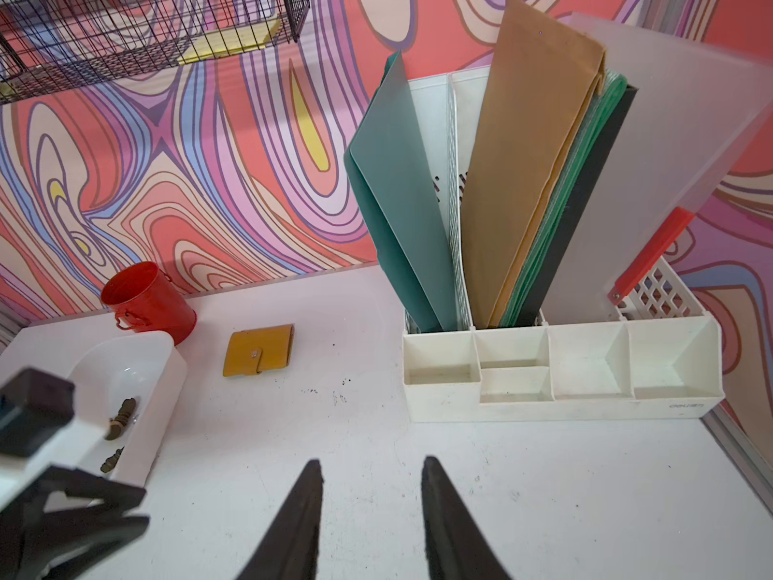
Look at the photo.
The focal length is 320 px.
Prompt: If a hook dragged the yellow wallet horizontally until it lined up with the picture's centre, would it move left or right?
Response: right

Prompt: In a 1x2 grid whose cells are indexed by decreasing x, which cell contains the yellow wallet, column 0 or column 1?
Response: column 1

